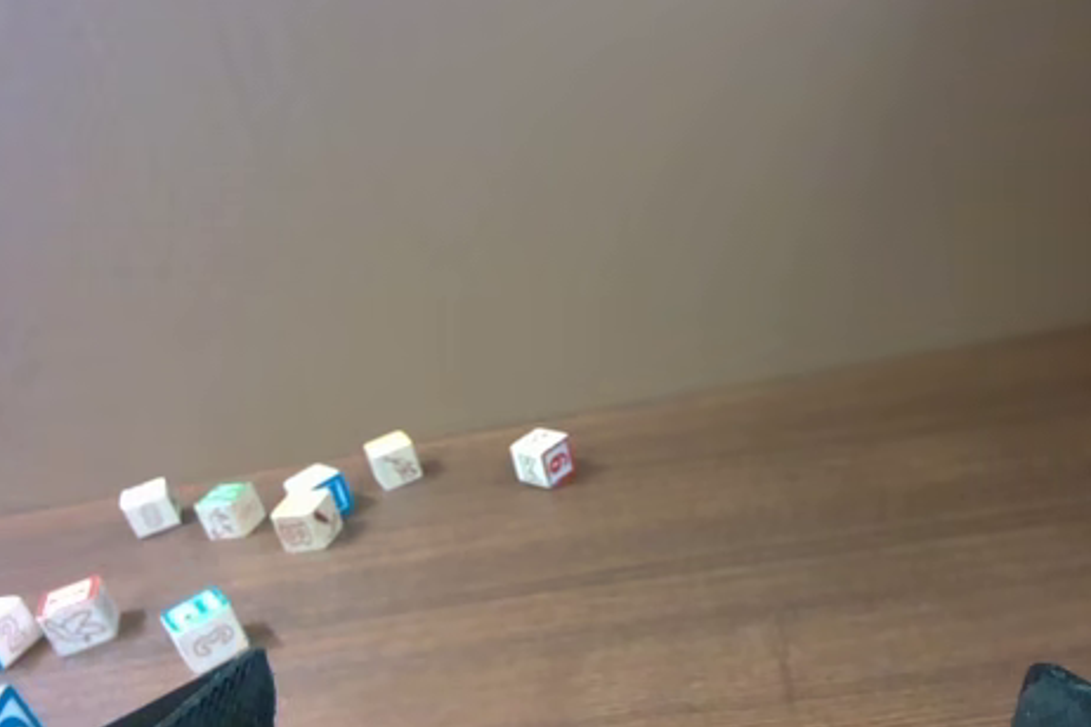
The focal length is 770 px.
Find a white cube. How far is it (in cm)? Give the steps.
Pixel: (76, 610)
Edge pixels: (66, 585), (90, 646)
Apparent size = √((90 - 66)² + (646 - 585)²) = 66 px
Actual size ≈ 4.0 cm
Distance = focal length · actual size / apparent size = 770 · 4.0 / 66 = 46.7 cm
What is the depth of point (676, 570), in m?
0.427
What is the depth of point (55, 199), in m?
0.550
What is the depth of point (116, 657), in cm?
44.0
